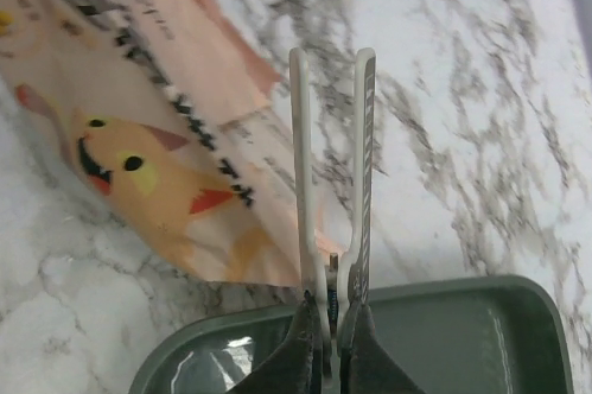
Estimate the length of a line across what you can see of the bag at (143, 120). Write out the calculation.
Real span ≈ 12.2 cm
Edges: (75, 172), (245, 43)
Span in the image = √((245 − 75)² + (172 − 43)²) = 213 px
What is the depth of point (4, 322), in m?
0.302
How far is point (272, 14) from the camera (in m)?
0.378
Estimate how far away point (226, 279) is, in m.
0.263
